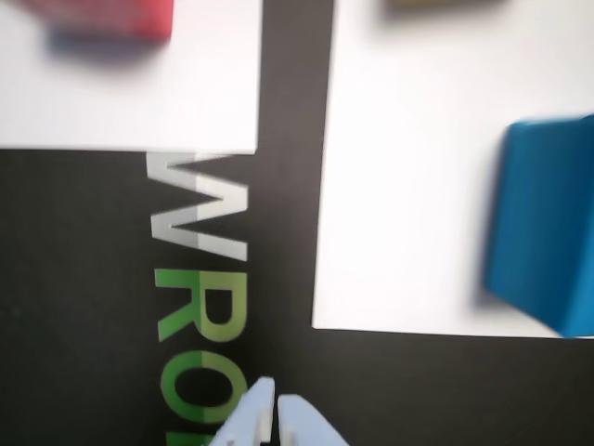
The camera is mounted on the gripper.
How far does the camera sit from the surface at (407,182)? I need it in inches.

Roughly 4.9in.

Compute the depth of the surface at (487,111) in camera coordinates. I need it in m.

Around 0.117m.

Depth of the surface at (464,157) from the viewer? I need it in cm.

That's 12.1cm.

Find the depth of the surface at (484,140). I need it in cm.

The camera is 12.0cm from the surface at (484,140).

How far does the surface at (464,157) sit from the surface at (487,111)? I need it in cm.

1.7cm or so.

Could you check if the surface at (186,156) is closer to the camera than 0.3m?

yes

